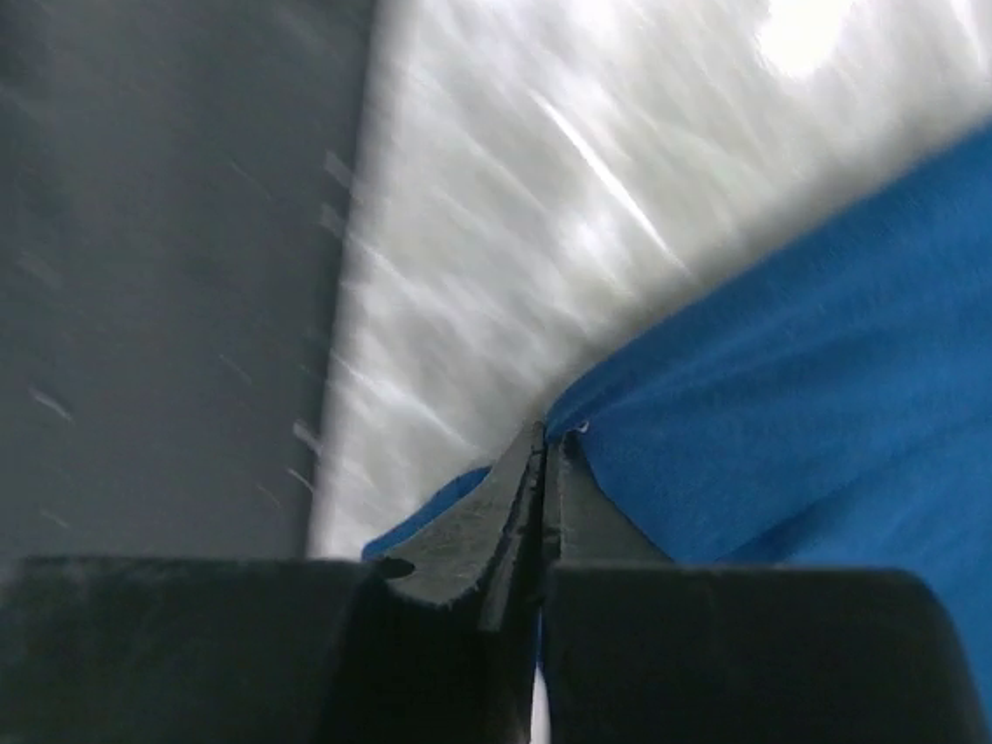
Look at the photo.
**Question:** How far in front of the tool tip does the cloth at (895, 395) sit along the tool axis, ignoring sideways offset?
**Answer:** 0.9 centimeters

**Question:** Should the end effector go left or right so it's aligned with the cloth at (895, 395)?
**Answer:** Right

